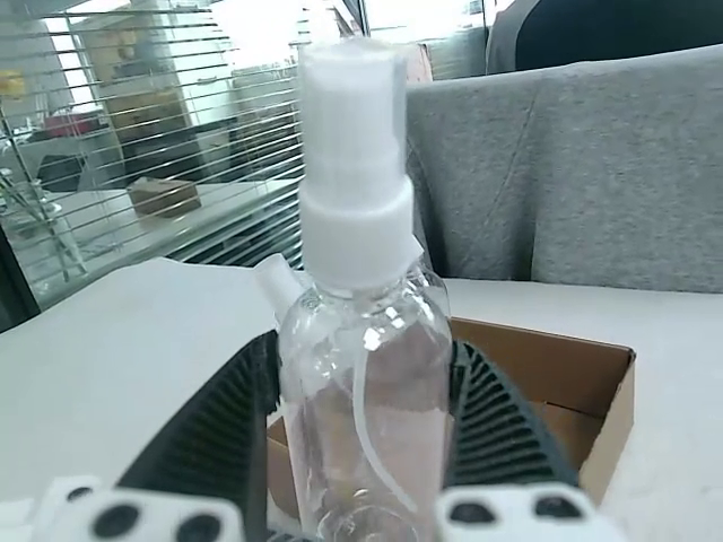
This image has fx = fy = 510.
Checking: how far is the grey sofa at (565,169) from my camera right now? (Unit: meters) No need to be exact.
0.49 m.
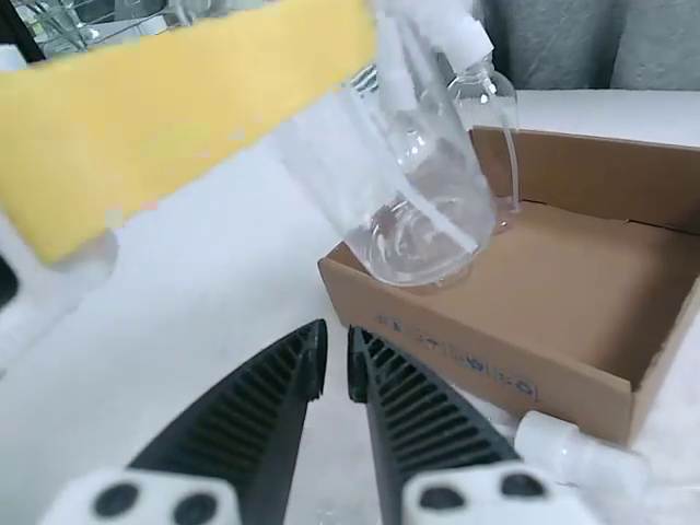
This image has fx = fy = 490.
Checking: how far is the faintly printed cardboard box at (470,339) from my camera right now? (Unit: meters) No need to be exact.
0.23 m.
